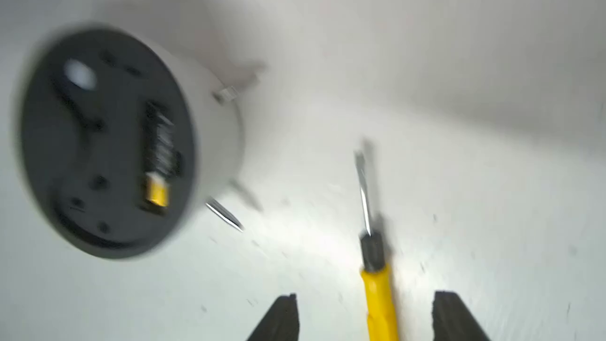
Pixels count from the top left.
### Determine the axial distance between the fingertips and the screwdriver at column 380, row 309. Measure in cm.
That'd be 5.9 cm.

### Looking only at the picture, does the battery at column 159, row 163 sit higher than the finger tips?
Yes.

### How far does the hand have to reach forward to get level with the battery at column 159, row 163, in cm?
Something like 7.6 cm.

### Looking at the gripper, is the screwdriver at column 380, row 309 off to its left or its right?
Right, as far as I can tell.

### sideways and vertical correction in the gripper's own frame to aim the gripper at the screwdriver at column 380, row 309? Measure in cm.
It's 1.5 cm to the right and 8.5 cm down in the gripper's frame.

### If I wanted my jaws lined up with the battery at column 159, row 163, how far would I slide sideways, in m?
0.103 m to the left or so.

